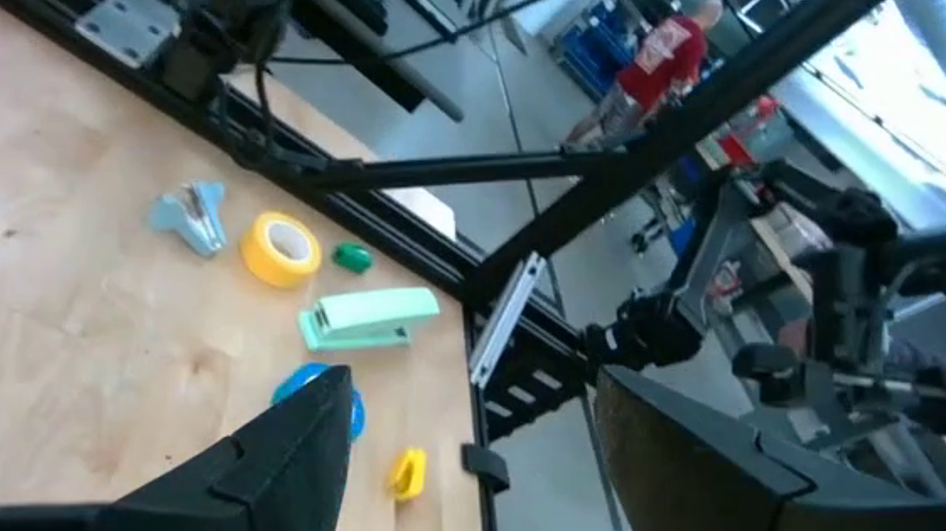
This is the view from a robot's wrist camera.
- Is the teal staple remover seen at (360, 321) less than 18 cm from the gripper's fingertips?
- no
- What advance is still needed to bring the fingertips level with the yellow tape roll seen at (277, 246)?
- 32.5 cm
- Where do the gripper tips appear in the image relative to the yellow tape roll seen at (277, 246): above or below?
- below
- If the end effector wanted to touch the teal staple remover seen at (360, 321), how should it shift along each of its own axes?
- 5.8 cm to the left / 11.5 cm down / 29.5 cm forward
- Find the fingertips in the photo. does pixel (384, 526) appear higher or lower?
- lower
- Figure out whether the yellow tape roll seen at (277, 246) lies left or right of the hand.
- left
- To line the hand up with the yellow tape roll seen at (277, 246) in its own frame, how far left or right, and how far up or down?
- 12.5 cm to the left / 6.3 cm down
